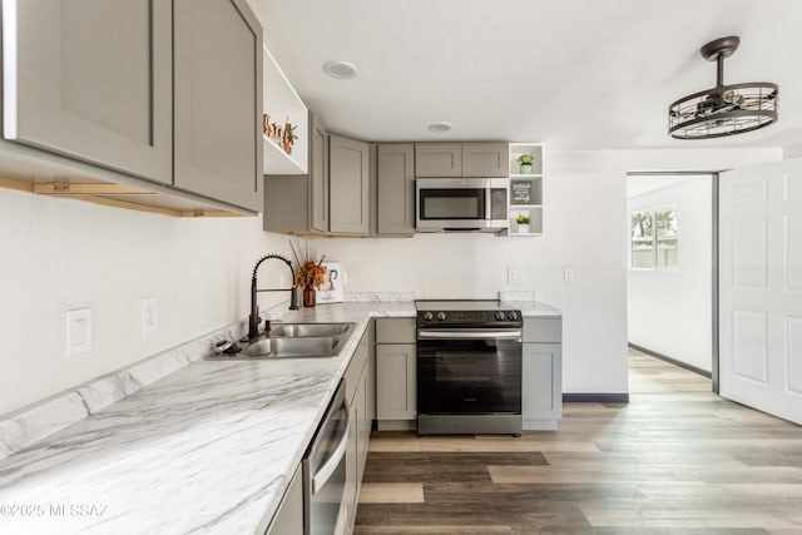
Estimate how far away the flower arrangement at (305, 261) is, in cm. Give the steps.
Edges: (305, 241), (312, 287)
True span: about 35.1 cm
Apparent span = sqrt((312 - 305)^2 + (287 - 241)^2) = 47 px
Focal length: about 380 px
Depth = focal length * true span / apparent span = 380 * 35.1 / 47 = 283.8 cm
